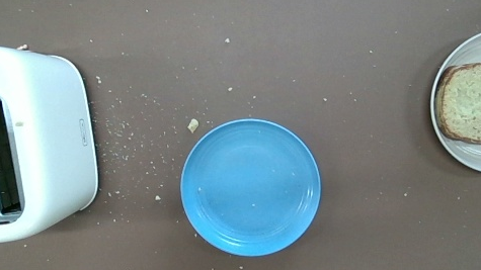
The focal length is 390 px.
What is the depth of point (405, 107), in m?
0.56
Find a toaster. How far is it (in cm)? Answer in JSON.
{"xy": [23, 98], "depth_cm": 42.4}
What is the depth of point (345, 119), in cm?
56.1
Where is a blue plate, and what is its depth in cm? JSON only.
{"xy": [250, 186], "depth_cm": 57.3}
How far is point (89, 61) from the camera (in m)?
0.57
